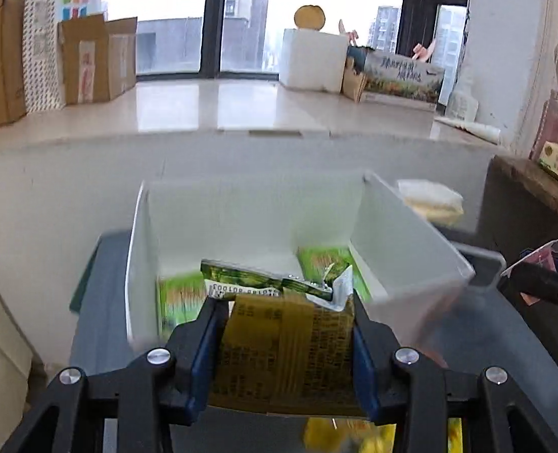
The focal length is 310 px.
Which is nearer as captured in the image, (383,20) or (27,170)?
(27,170)

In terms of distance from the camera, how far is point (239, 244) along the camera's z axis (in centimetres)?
39.4

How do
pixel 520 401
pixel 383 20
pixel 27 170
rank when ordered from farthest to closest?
pixel 383 20 > pixel 27 170 > pixel 520 401

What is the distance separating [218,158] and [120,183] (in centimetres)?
16.7

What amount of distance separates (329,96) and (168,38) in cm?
54.3

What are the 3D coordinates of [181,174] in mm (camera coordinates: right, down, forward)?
(-156, -82, 477)

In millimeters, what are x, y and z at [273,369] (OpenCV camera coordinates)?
(-2, 46, 92)

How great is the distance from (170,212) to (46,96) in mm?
548

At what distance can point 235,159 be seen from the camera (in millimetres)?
487

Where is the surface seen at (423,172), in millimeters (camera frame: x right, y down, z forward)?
(305, -112, 599)

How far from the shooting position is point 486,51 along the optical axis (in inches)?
25.00

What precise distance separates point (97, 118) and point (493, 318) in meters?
0.726

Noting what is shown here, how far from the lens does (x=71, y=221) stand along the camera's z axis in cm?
46.3

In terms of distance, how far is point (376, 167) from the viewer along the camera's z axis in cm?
56.3

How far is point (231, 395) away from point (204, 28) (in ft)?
3.246

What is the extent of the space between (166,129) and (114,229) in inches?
7.84

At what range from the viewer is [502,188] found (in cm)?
69.7

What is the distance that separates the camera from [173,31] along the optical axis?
0.793 meters

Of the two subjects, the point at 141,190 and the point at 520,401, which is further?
the point at 141,190

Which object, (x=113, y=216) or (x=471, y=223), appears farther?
(x=471, y=223)

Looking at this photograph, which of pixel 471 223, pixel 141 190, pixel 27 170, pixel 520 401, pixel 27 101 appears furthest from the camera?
pixel 471 223

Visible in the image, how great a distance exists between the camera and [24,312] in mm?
545

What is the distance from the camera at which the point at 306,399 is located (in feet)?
0.297
